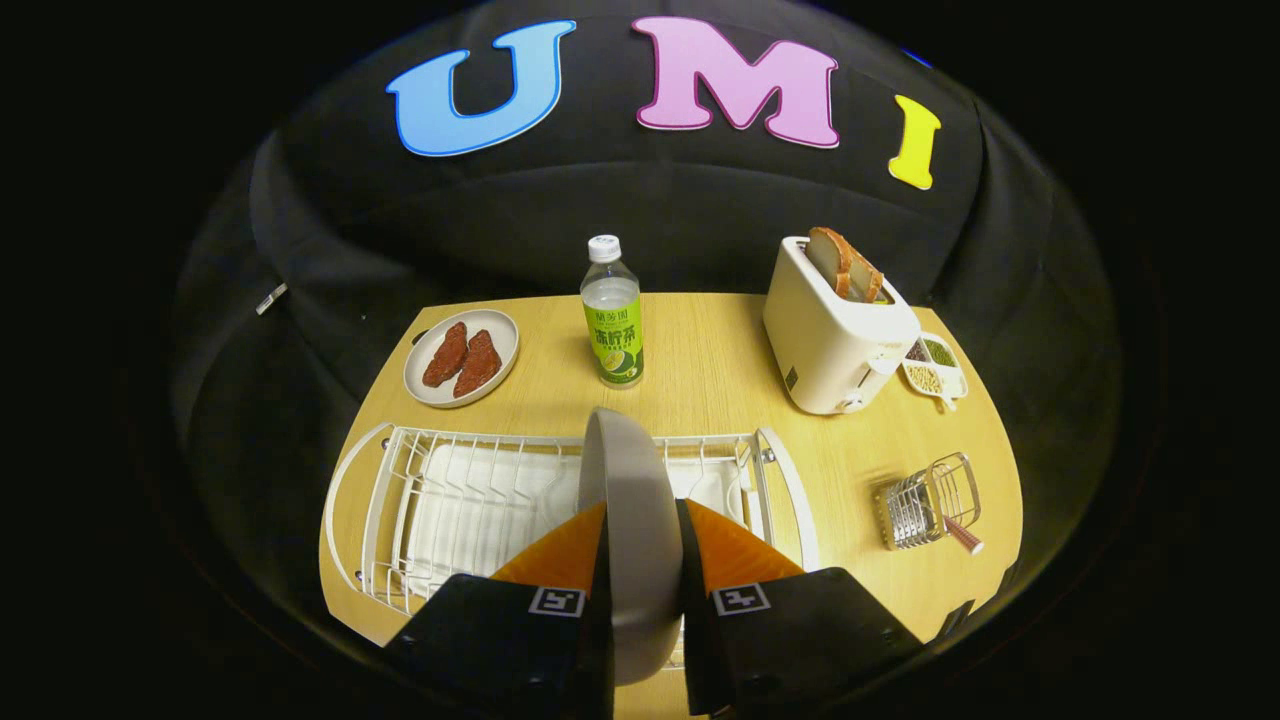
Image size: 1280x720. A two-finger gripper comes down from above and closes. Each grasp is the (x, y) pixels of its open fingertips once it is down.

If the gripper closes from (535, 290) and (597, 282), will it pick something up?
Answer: No

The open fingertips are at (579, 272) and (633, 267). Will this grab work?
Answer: Yes

